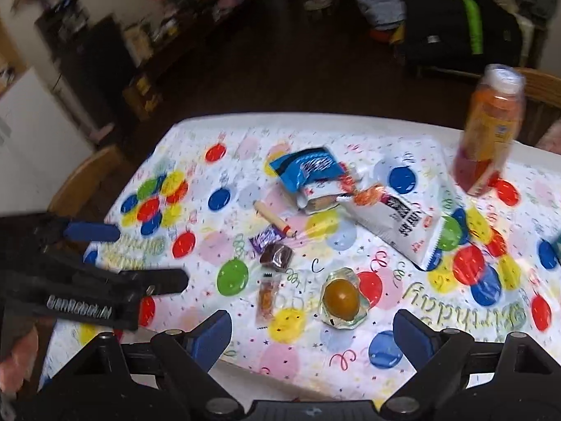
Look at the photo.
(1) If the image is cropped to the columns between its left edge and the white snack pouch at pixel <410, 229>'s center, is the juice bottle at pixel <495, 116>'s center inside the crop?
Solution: no
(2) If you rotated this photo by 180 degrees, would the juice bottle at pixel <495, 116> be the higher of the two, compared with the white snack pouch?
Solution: no
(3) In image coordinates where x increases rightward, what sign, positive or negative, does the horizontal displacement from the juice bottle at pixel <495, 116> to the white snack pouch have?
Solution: negative
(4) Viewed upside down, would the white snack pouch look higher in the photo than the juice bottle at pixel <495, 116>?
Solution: yes
